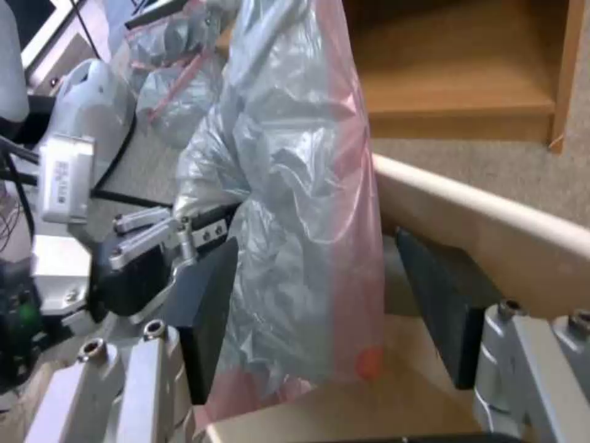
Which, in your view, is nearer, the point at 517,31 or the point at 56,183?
the point at 56,183

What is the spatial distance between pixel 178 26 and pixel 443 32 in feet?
3.371

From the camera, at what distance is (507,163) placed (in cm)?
45.4

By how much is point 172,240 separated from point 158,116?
0.863 m

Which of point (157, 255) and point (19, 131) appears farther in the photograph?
point (19, 131)

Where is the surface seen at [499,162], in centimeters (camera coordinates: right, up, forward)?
(31.8, 6.6, 46.1)

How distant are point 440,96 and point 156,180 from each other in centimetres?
87.5

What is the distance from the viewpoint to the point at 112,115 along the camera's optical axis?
3.829ft

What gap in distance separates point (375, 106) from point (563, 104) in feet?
0.866

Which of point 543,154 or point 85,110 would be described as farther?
point 85,110

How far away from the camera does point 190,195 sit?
0.213 m

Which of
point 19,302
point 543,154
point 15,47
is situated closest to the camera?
point 19,302

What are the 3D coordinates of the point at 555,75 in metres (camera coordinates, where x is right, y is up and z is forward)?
(0.352, 0.145, 0.400)

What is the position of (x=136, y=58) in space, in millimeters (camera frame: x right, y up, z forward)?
(-624, 476, 1174)

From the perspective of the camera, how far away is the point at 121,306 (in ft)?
0.603

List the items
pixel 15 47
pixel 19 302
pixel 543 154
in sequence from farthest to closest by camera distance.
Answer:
pixel 15 47, pixel 543 154, pixel 19 302

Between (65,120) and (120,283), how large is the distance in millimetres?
1210

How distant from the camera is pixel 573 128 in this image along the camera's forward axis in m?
0.430

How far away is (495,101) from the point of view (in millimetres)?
432

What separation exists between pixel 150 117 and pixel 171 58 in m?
0.299

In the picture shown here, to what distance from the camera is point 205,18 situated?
1.118 meters

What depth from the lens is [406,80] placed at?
536 mm

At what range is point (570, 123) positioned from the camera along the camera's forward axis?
0.435 metres
